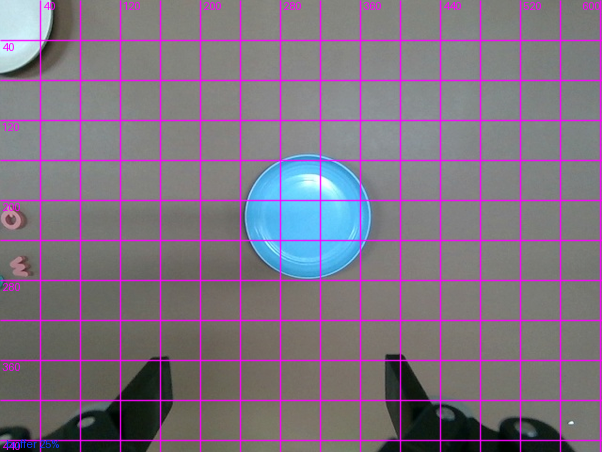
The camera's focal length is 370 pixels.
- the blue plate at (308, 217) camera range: 589 mm
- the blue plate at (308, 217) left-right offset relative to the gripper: 23 mm right
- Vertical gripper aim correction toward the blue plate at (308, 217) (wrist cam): up
